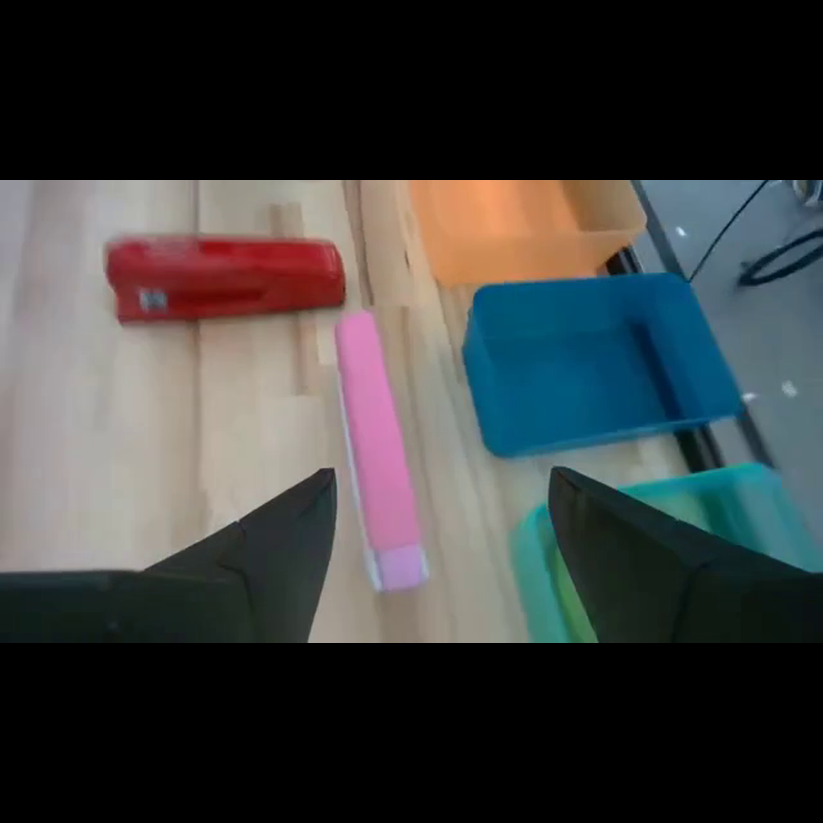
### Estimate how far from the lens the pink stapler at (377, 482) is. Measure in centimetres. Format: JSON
{"answer_cm": 25.7}

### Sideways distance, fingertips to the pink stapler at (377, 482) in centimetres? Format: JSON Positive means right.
{"right_cm": -3.0}

